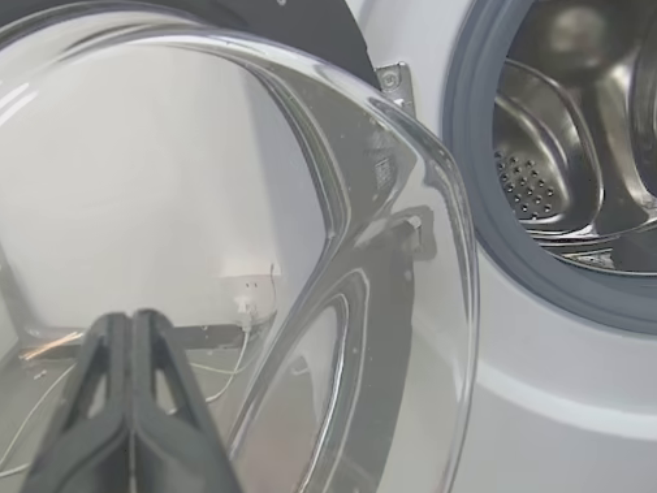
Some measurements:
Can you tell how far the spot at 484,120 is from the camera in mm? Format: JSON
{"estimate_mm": 483}
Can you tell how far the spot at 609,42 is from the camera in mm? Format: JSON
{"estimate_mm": 818}
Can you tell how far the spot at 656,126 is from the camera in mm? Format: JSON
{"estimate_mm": 854}
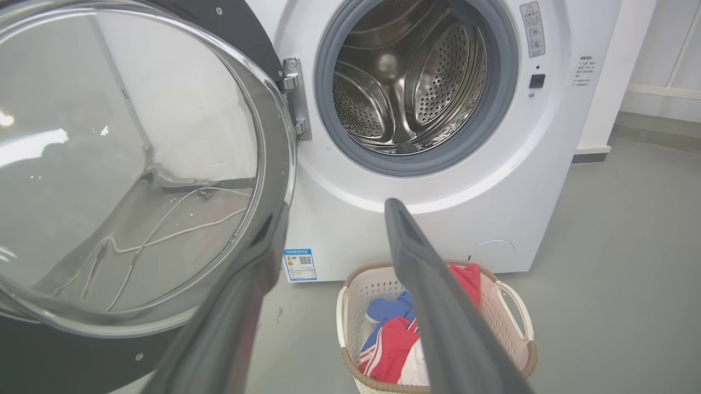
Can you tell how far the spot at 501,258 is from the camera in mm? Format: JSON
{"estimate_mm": 633}
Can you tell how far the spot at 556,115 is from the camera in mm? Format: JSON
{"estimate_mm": 450}
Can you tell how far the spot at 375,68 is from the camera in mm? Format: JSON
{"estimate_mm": 782}
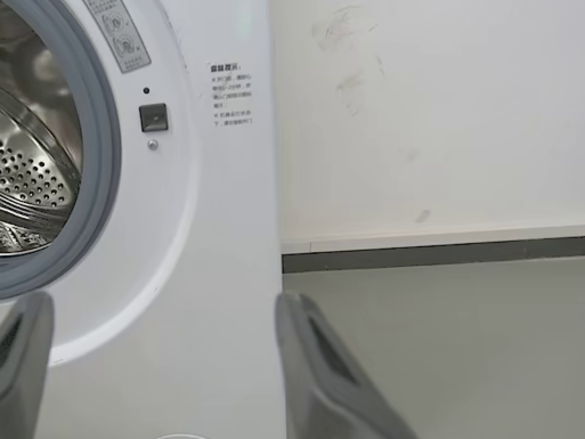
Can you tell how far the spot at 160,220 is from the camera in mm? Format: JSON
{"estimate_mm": 491}
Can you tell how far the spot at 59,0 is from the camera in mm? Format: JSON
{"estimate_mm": 418}
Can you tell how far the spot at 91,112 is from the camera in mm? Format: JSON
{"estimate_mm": 448}
